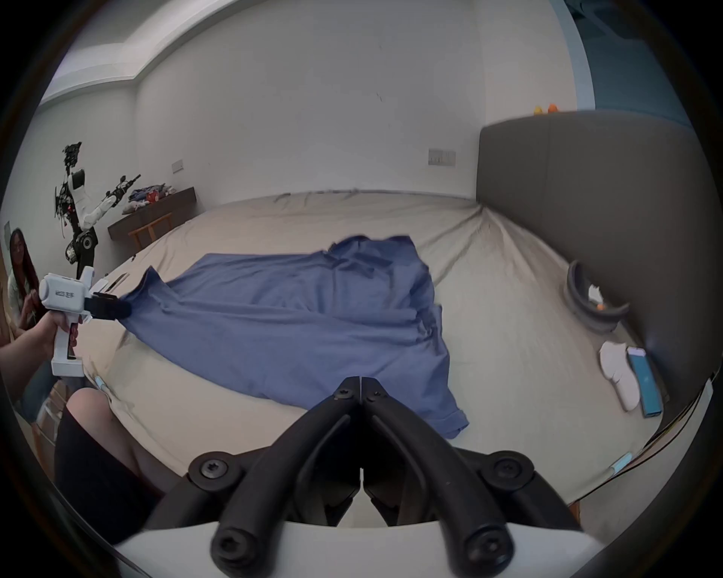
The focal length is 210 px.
From this vantage point, how far off is the shirt at [293, 320] (metres)?

The shirt at [293, 320] sits about 0.312 m away.

From this vantage point, how far off is the spot at pixel [520, 385] (metres)?

The spot at pixel [520, 385] sits about 0.203 m away.

From this vantage point, how far off is the spot at pixel [377, 154] (metres)?

The spot at pixel [377, 154] sits about 1.168 m away.

From this vantage point, how far off is the spot at pixel [268, 290] (metres)?

The spot at pixel [268, 290] sits about 0.397 m away.

From this vantage point, how far off is the spot at pixel [244, 434] (metres)?

The spot at pixel [244, 434] sits about 0.177 m away.

From this vantage point, how far off is the spot at pixel [225, 233] (metres)?

The spot at pixel [225, 233] sits about 0.758 m away.

